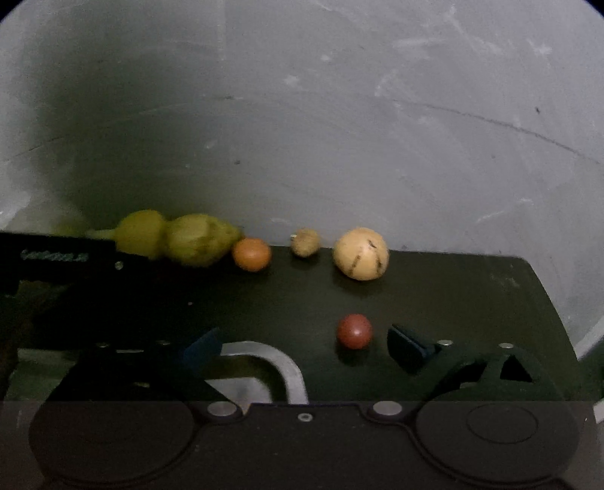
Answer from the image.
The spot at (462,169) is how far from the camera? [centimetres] 20.1 centimetres
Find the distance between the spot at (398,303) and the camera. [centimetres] 21.7 centimetres
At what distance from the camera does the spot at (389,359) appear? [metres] 0.180 metres
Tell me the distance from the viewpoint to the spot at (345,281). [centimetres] 23.5 centimetres
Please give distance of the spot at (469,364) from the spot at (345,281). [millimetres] 166 millimetres
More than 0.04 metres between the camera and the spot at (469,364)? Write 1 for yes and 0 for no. 1
